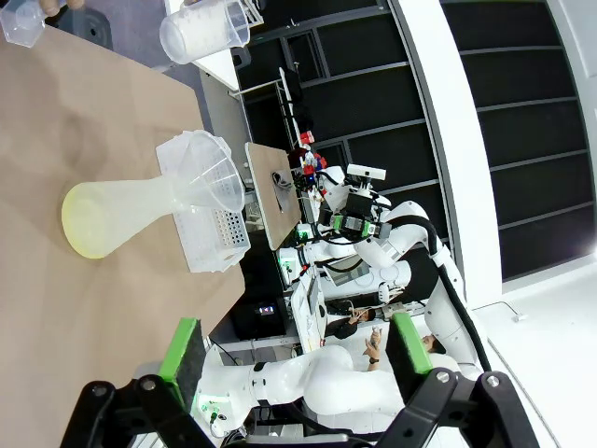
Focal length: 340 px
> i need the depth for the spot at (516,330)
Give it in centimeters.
354.2
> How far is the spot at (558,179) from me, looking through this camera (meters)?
3.976
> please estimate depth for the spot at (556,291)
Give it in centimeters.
388.9
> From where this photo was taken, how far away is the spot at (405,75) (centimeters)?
433.1
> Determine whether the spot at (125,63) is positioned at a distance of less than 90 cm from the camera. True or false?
true
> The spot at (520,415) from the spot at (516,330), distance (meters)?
4.568
